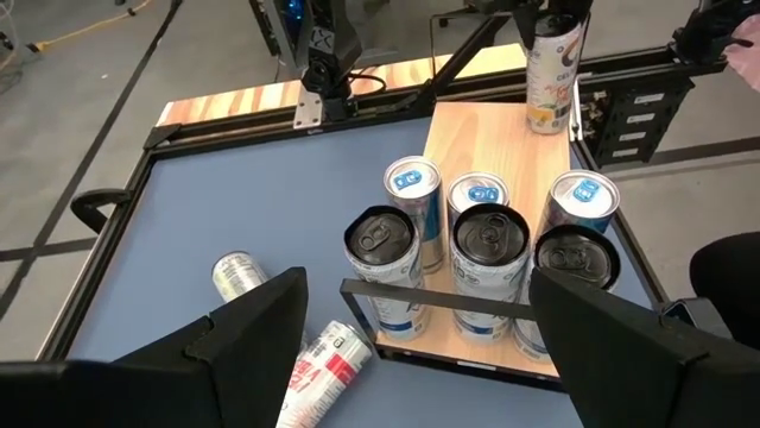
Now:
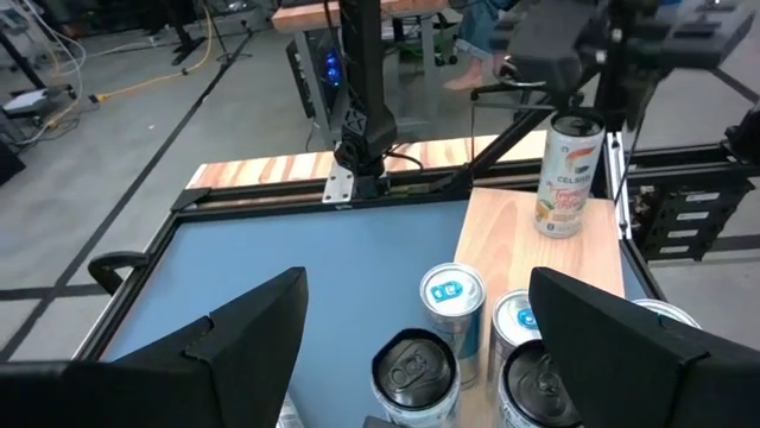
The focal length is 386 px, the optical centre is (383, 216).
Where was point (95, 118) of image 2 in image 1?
[40, 69]
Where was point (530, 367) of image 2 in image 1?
[475, 224]
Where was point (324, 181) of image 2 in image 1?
[294, 108]
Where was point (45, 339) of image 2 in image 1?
[33, 295]
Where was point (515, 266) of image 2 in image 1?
[476, 169]
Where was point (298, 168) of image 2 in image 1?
[267, 98]
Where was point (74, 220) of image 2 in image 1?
[39, 180]
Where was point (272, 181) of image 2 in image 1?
[242, 112]
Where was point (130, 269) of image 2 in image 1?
[112, 206]
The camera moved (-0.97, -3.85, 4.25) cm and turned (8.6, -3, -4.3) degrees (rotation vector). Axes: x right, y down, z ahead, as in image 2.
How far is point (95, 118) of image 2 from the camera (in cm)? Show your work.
Same point in image 1: (40, 69)
Lens distortion: small
Without the rotation = (40, 69) rotated by (-8.6, 3, 4.3) degrees = (98, 115)
Parallax in x = 98 - 95 = 3 px, too small to triangulate
Depth by eye ~ 334.6 cm
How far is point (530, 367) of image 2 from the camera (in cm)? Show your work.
Same point in image 1: (475, 224)
Lens distortion: small
Without the rotation = (475, 224) rotated by (-8.6, 3, 4.3) degrees = (495, 291)
Parallax in y = 291 - 367 = -76 px
Pixels from centre = 291 - 216 = 75 px
Depth = (focal length * move down - pixels from centre * move ahead) / parallax = (386 * (-3.85) - 75 * 4.25) / (-76) = (-1486.1 - 318.75) / (-76) = -1804.85 / (-76) = 23.7 cm
